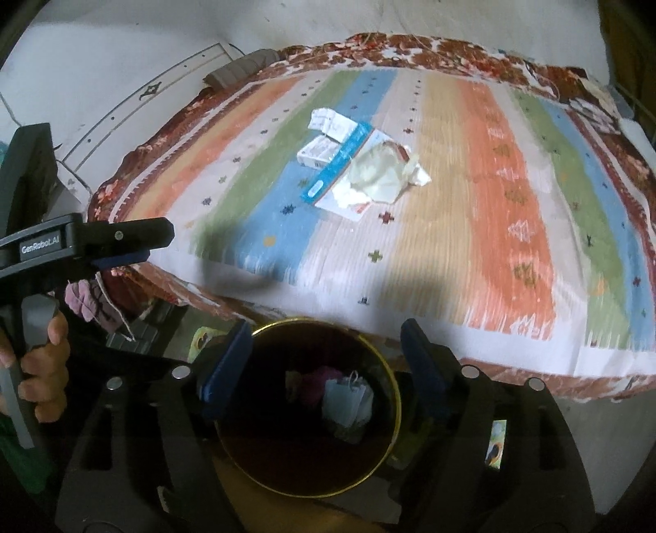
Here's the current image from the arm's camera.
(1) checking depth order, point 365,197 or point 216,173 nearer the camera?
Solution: Of point 216,173 and point 365,197, the one nearer the lens is point 365,197.
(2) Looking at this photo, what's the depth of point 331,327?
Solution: The distance between the lens and point 331,327 is 30.9 cm.
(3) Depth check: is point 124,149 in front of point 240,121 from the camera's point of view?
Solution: No.
